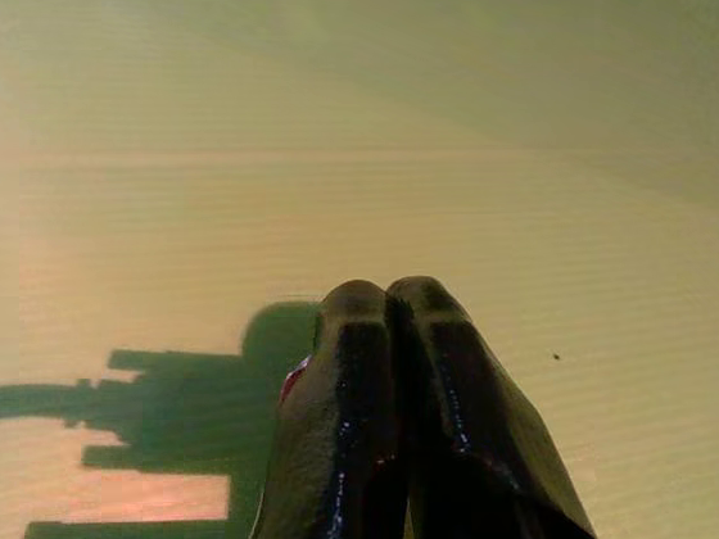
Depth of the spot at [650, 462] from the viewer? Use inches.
5.1 inches

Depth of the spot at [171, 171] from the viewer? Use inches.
6.1 inches

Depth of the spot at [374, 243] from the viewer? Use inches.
6.1 inches

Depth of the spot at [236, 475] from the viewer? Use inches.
4.2 inches

